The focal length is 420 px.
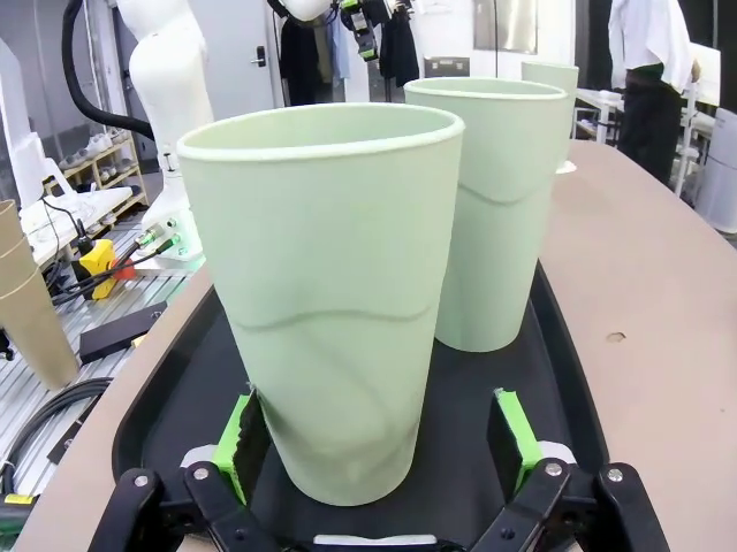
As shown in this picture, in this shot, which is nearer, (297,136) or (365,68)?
(297,136)

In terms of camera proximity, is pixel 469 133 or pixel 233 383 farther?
pixel 233 383

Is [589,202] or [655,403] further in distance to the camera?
[589,202]

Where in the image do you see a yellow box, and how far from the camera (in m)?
(98, 257), 0.585 m

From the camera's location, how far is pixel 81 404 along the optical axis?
41.4cm

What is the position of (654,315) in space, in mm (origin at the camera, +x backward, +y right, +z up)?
(-272, 216, -22)

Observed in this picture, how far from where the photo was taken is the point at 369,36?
62.8 cm

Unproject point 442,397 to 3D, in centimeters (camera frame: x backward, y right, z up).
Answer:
(-22.9, 3.9, -6.3)

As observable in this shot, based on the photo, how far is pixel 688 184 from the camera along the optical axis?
8.197 feet

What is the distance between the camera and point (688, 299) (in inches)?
11.13

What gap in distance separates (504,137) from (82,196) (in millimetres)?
1127

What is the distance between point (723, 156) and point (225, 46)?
412.3 cm

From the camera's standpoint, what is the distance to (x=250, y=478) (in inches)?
4.46

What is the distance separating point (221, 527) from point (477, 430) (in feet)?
0.530

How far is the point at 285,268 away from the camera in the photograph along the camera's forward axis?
0.341ft

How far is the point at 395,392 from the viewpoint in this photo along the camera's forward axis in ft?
0.461

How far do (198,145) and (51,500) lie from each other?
0.721 ft

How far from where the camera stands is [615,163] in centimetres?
59.9

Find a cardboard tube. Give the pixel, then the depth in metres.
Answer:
(23,312), 0.369 metres
